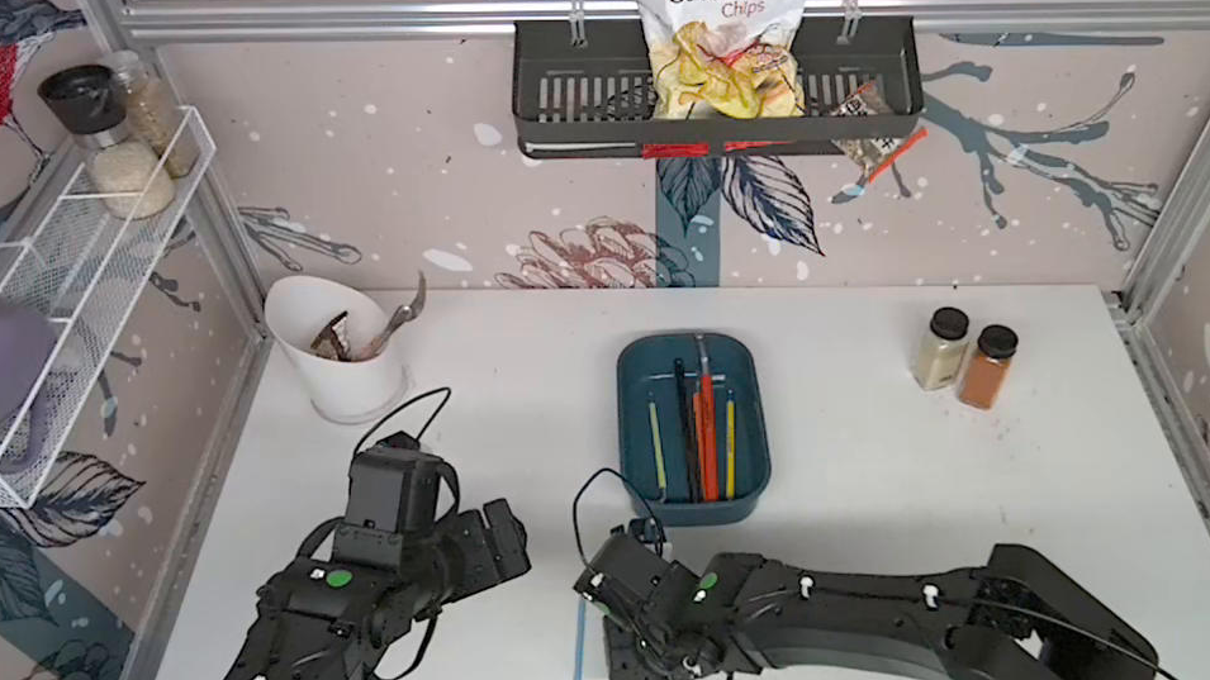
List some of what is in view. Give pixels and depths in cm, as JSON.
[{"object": "green hex key", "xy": [658, 433], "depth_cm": 109.7}, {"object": "red hex key", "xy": [708, 391], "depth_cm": 110.9}, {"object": "long black hex key", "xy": [678, 362], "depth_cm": 113.1}, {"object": "orange spice bottle", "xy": [983, 385], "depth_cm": 109.7}, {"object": "red handled brush", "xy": [847, 195], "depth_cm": 118.5}, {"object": "white utensil cup", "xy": [346, 391], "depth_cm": 107.2}]
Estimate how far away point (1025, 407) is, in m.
1.126
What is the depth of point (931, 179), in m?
1.164
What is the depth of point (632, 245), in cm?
122.9
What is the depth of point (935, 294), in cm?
123.0
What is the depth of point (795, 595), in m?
0.616
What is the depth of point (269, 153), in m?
1.105
